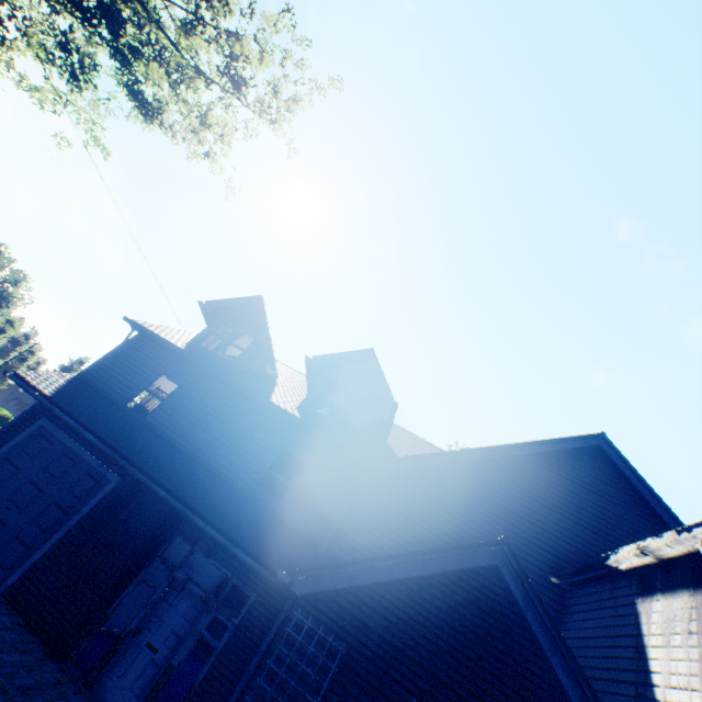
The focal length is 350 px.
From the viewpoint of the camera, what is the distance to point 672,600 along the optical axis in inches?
213

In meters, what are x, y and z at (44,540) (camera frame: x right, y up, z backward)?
(-7.41, -4.57, -8.48)

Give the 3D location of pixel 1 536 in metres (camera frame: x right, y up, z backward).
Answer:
(-8.44, -4.49, -8.48)

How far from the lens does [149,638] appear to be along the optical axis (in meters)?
7.45

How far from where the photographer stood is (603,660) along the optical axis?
6168 mm

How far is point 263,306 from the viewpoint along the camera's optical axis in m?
13.5

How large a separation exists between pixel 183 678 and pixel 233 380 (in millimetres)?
9542

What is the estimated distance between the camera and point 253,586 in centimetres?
805

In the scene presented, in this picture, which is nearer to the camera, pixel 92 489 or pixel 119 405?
pixel 92 489

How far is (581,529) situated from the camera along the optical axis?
9.21 m

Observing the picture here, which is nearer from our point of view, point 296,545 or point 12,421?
point 296,545

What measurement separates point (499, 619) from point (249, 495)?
6.28 metres

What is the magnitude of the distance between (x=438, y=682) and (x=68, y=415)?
33.4 ft

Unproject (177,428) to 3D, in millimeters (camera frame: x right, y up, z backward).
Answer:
(-5189, -2308, -10477)

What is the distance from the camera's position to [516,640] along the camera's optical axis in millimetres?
5699

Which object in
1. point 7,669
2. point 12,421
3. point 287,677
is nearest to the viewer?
point 287,677

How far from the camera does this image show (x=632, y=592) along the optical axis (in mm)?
6277

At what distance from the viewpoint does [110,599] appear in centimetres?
777

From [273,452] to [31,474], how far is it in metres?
6.43

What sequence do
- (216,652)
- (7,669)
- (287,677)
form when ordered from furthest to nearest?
(216,652)
(7,669)
(287,677)

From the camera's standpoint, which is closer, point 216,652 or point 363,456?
point 216,652

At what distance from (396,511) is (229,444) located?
16.5ft

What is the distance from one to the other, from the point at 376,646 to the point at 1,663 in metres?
6.24
